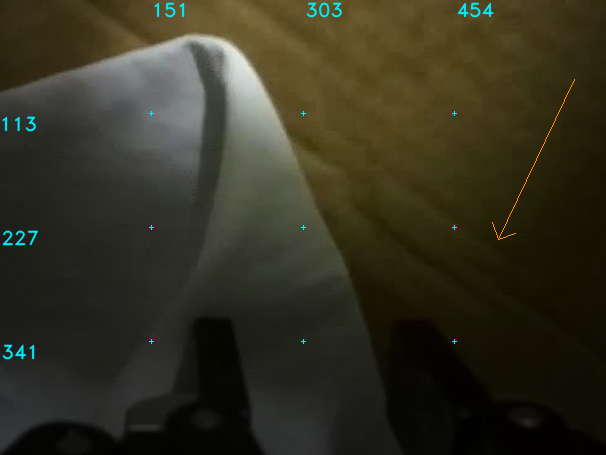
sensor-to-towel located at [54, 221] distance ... 8.0 in
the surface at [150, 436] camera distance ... 5.1 in
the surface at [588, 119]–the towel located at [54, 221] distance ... 4.5 in
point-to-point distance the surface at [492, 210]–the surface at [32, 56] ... 3.9 in
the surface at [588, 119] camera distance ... 7.1 in
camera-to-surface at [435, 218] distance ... 7.7 in
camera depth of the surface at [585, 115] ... 7.1 in
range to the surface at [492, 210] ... 7.6 in
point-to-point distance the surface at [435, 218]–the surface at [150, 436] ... 3.5 in
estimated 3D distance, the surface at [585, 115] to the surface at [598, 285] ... 1.6 in
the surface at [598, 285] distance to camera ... 7.8 in
